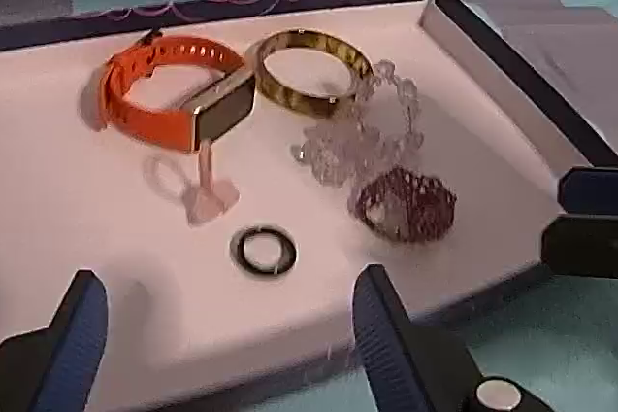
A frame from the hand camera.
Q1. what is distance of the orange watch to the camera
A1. 245 mm

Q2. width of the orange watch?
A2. 68 mm

